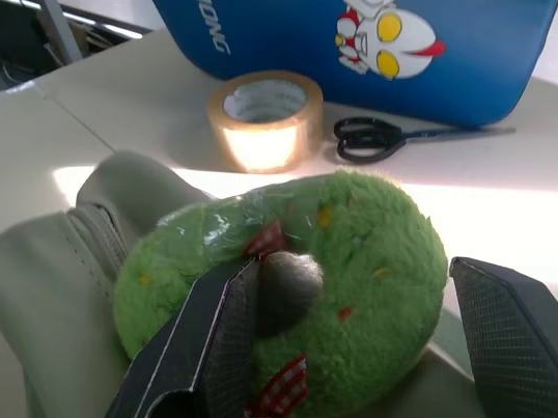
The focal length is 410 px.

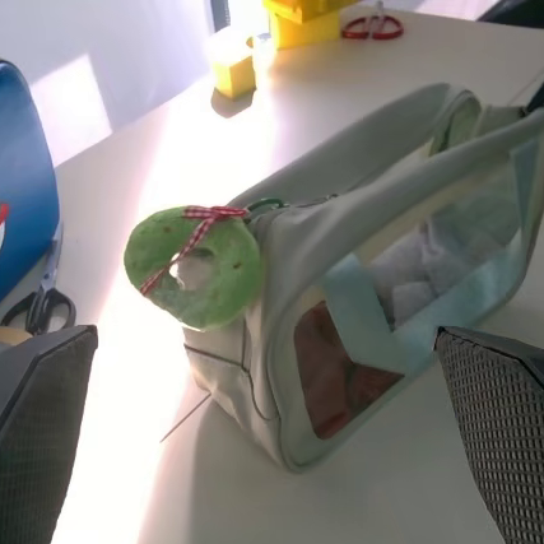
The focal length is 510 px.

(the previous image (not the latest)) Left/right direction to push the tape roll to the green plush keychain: right.
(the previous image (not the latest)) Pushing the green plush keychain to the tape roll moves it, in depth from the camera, farther
